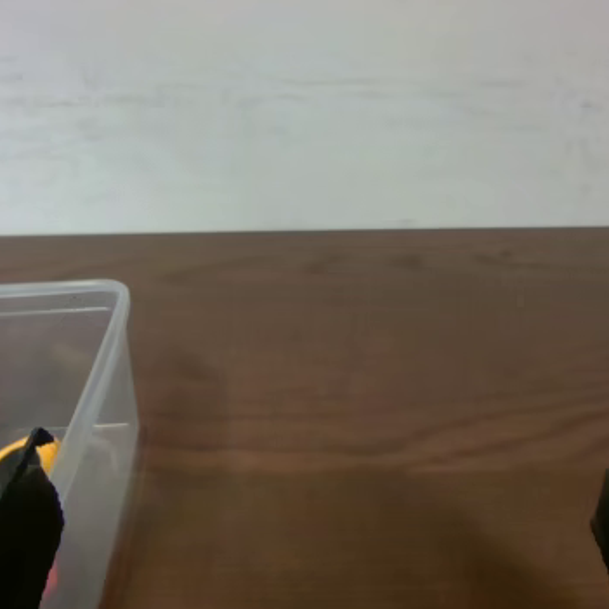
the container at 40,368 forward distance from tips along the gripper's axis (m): 0.215
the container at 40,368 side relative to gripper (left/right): left
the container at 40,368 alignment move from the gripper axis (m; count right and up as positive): [-0.169, -0.101]
